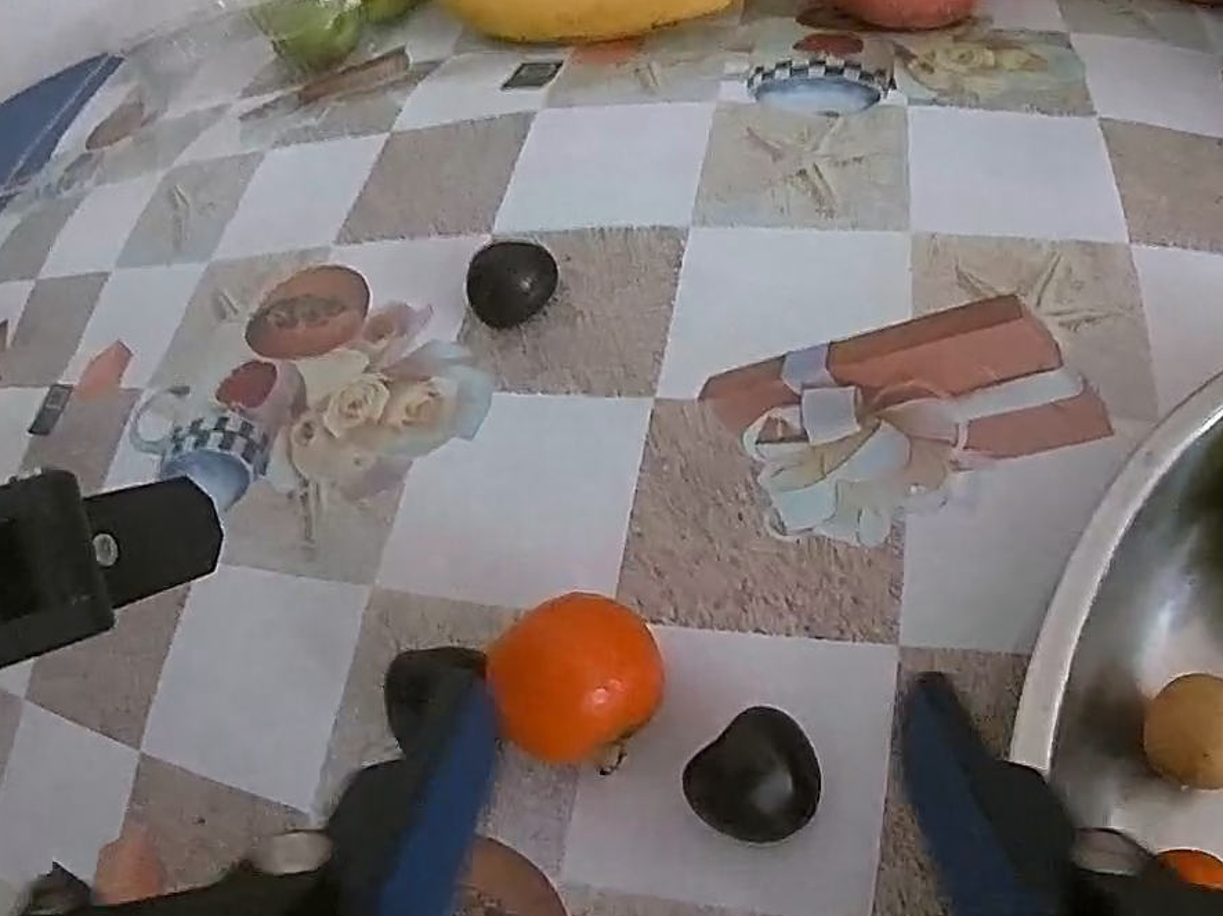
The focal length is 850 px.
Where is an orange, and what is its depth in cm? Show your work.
Location: (574, 679)
Edges: (530, 610), (615, 741)
Size in the image = sqrt((615 - 530)^2 + (741 - 610)^2) = 156 px
Actual size ≈ 3.0 cm
Depth = focal length * actual size / size in the image = 850 * 3.0 / 156 = 16.3 cm
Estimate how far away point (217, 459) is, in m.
0.243
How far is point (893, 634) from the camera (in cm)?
18.0
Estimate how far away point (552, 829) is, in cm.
17.2
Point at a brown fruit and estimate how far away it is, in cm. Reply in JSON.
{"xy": [1204, 728], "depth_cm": 13.7}
